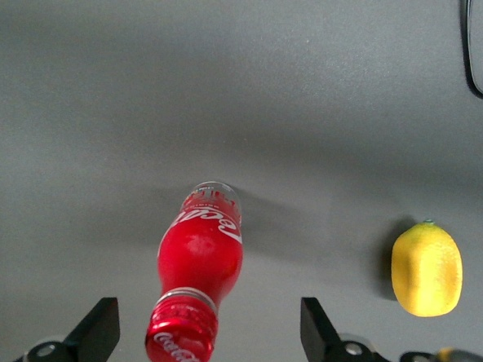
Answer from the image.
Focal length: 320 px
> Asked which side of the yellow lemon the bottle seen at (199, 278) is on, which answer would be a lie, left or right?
right
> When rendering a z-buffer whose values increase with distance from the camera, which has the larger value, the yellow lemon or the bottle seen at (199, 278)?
the yellow lemon
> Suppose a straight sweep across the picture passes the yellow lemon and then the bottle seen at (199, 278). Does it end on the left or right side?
left
